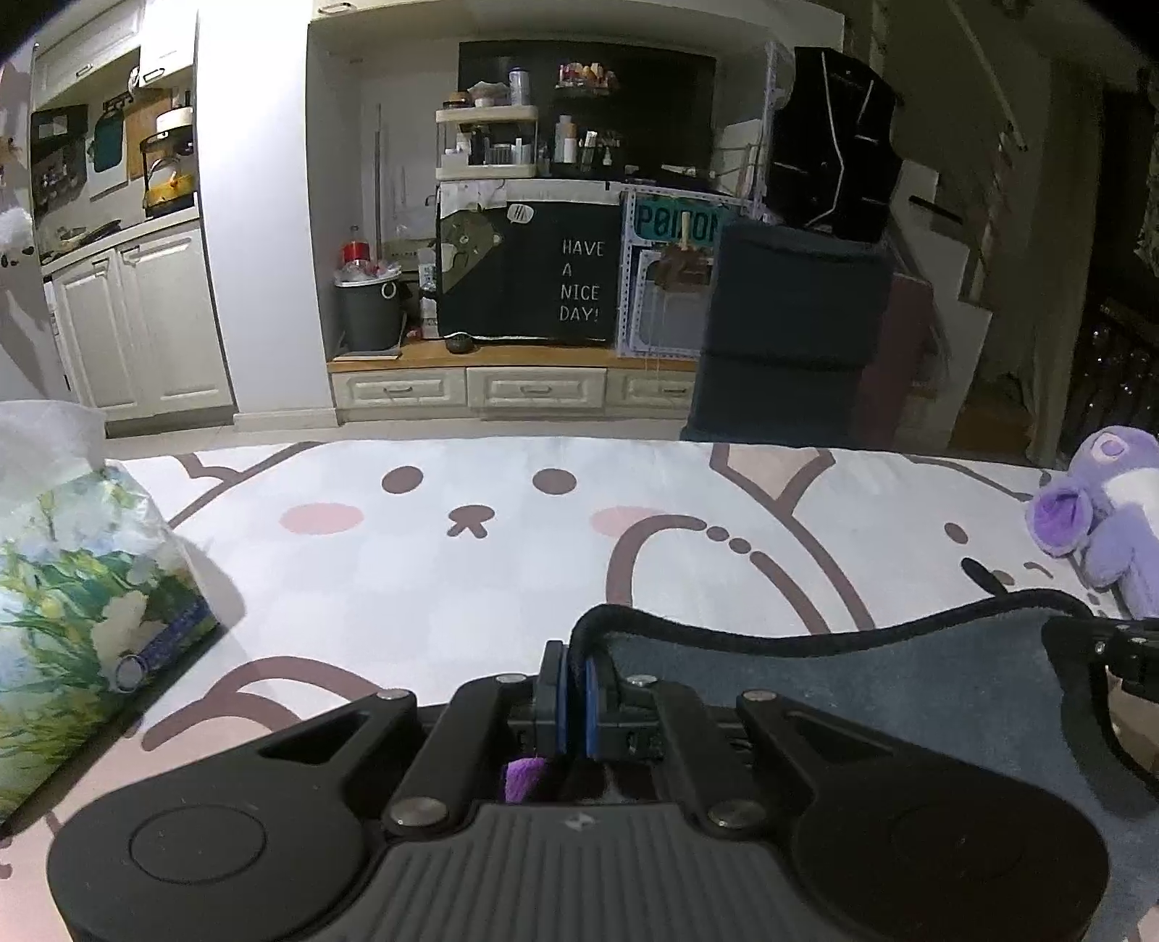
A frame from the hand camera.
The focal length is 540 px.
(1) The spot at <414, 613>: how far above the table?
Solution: around 0.0 centimetres
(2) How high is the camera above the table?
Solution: around 17.2 centimetres
